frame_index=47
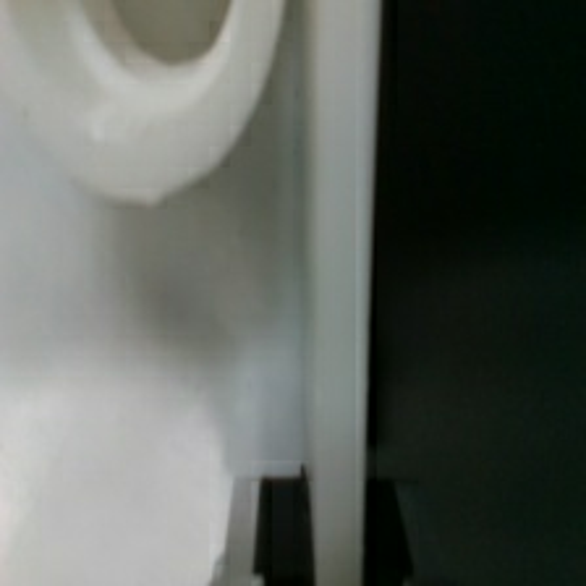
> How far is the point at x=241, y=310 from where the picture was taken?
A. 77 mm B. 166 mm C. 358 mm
A
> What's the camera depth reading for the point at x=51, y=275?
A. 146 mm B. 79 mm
B
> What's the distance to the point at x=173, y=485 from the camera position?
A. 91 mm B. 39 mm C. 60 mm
A
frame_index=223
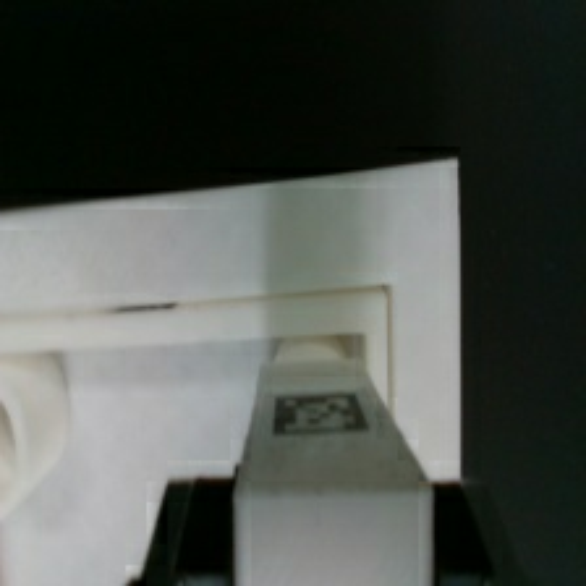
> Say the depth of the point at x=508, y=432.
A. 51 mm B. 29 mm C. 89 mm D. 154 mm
D
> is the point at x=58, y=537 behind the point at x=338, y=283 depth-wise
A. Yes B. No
A
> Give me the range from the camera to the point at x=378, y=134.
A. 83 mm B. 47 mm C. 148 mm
C
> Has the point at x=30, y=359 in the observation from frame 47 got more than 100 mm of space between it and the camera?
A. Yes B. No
B
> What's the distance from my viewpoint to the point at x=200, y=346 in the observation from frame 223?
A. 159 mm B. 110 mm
A
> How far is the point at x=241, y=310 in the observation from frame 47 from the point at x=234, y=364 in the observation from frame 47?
12 mm
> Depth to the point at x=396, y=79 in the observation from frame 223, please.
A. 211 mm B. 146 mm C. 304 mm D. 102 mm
B
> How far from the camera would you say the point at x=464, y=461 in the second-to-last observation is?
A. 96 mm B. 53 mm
A
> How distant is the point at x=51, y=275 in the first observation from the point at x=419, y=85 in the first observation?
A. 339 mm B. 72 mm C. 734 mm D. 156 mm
B
